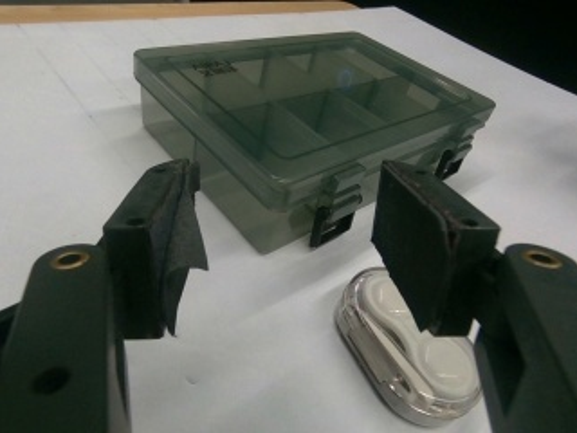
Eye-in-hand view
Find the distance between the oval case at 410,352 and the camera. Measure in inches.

6

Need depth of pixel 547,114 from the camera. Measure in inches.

17

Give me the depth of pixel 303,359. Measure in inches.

6

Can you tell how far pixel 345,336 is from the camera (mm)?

162

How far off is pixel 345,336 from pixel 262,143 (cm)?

9

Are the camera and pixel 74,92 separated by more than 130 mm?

yes

